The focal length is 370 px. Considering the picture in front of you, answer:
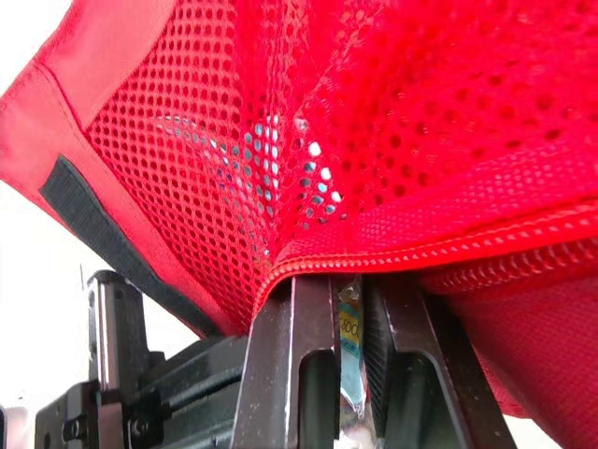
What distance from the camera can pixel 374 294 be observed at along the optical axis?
0.219 feet

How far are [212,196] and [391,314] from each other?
0.245ft

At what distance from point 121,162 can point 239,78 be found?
0.061m

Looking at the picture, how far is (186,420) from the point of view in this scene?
105 mm

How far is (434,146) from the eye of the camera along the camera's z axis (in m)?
0.069

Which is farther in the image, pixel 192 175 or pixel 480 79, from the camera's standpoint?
pixel 192 175

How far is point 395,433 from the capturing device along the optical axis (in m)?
0.065

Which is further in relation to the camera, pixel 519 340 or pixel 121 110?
pixel 121 110

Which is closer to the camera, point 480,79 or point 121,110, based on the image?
point 480,79

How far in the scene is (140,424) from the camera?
114 millimetres

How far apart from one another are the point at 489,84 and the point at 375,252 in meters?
0.035

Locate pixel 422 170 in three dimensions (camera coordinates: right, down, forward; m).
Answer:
(0.024, -0.011, 0.070)

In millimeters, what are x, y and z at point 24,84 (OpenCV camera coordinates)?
(-107, -55, 140)

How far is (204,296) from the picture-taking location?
0.456 feet

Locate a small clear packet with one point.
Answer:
[350, 327]

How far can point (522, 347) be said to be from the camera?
7.1 centimetres

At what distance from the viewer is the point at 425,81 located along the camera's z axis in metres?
0.069

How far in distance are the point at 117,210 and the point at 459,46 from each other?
0.423 ft
